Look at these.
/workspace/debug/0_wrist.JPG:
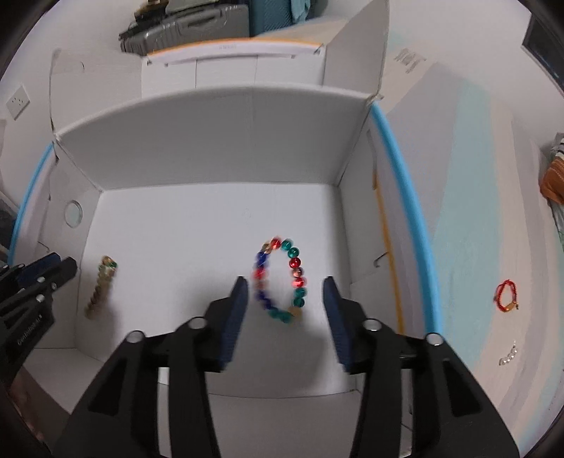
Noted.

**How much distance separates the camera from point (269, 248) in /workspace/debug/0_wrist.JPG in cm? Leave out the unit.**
20

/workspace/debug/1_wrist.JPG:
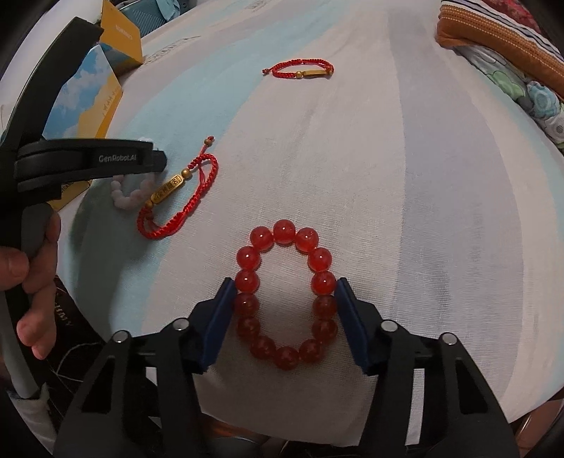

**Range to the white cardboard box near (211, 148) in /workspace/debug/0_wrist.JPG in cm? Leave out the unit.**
18

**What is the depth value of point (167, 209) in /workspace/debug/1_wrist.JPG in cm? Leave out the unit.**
14

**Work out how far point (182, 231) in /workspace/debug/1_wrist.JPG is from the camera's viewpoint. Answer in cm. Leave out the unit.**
13

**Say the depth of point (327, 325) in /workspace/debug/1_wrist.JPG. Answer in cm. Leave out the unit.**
11

